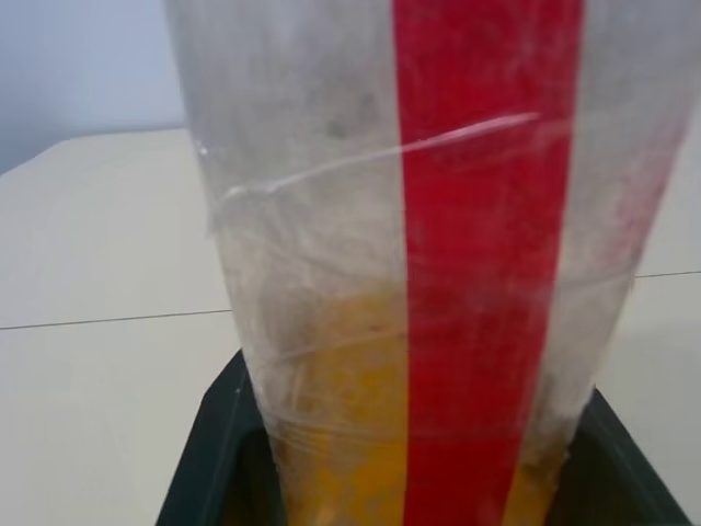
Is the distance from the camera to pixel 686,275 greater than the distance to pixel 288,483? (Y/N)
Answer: Y.
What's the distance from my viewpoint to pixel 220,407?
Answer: 0.067 m.
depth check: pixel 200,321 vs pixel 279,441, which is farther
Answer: Pixel 200,321.
